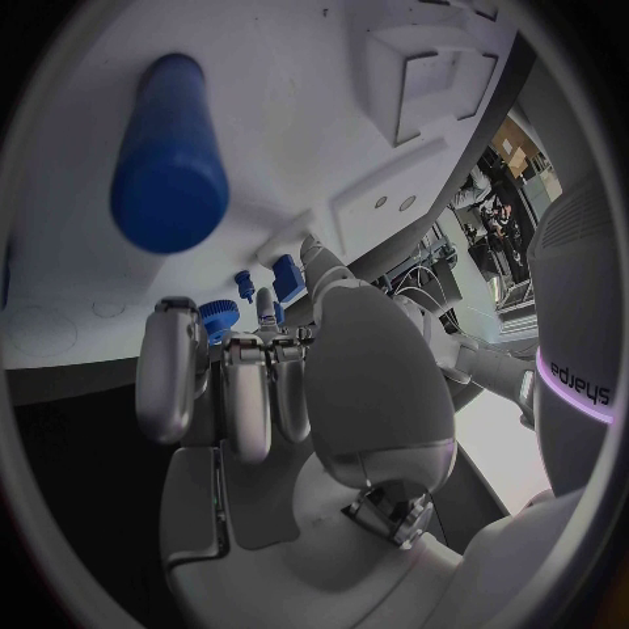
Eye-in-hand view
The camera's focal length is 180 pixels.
Operator: I want to know how far pixel [219, 235] is from the camera.
(A) 8.7 cm
(B) 3.0 cm
(C) 5.1 cm
Robot: A
Operator: In this picture, how far from the camera is pixel [374, 226]?
(A) 7.0 cm
(B) 17.6 cm
(C) 11.1 cm
(D) 4.4 cm
Robot: B
Operator: Need depth of pixel [383, 155] from the camera.
(A) 5.5 cm
(B) 9.5 cm
(C) 3.2 cm
Robot: B
Operator: Does the camera see pixel [454, 253] at a greater distance than pixel [252, 220]?
(A) Yes
(B) No
Robot: A
Operator: Where along the depth axis is pixel [326, 210], counting from the camera?
(A) 12.4 cm
(B) 3.3 cm
(C) 6.4 cm
Robot: A
